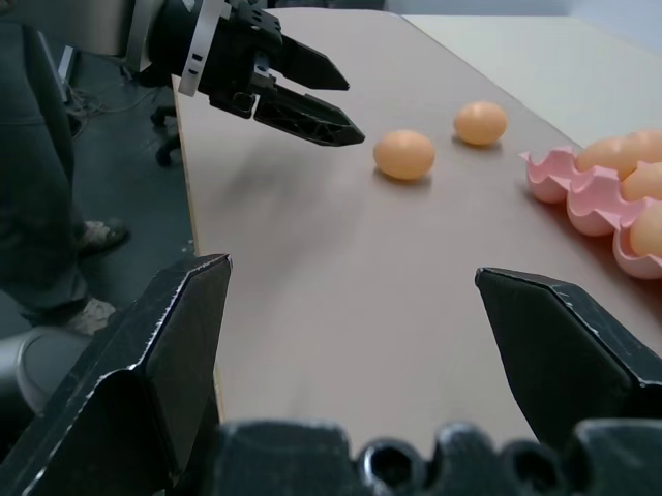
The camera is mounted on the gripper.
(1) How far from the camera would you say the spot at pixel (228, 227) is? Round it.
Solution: It's 28 cm away.
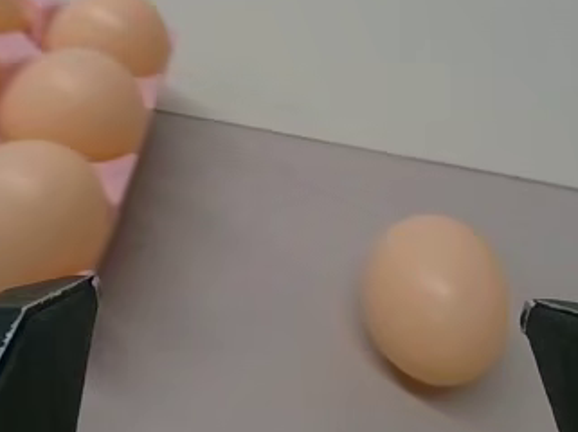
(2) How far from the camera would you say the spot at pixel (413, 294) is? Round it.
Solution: It's 19 cm away.
